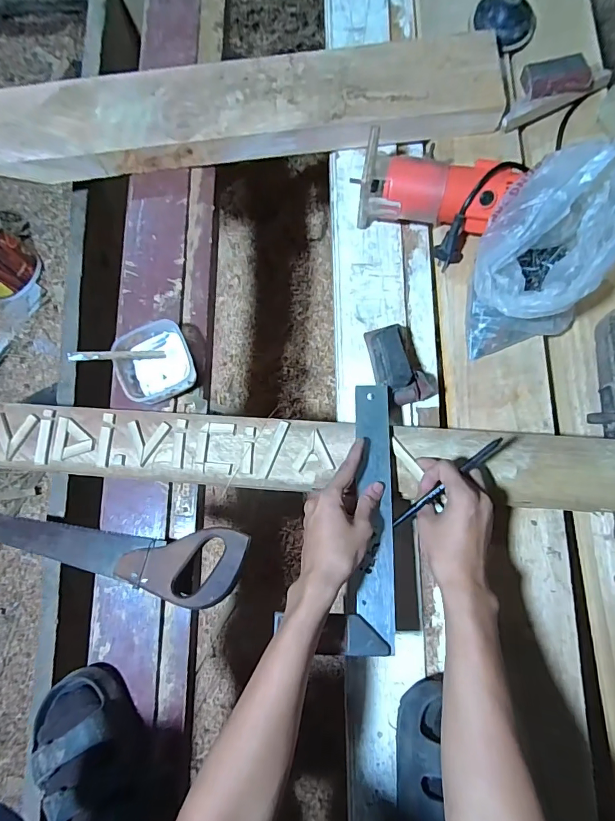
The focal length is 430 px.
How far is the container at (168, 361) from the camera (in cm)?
56.7
